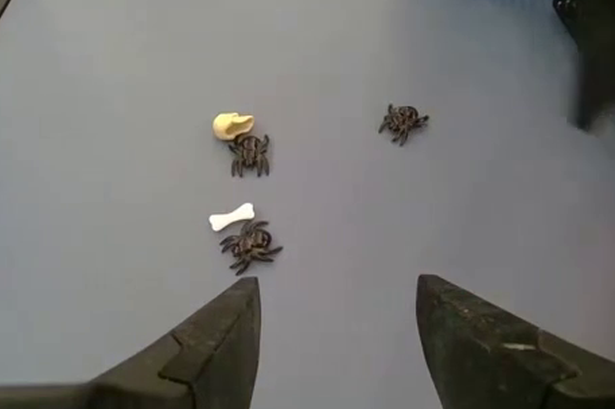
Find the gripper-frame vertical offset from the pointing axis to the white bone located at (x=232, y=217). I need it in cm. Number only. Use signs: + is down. 2.5
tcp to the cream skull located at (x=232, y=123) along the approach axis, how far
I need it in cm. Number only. 17.2
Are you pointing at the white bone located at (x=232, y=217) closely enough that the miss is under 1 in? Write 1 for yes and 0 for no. 0
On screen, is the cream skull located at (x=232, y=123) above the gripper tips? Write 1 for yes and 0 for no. 1
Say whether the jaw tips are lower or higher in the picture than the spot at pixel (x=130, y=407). higher
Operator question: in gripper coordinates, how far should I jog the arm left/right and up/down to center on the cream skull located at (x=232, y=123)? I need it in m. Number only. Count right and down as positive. [-0.049, -0.022]
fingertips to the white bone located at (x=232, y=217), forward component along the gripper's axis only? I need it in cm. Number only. 13.7
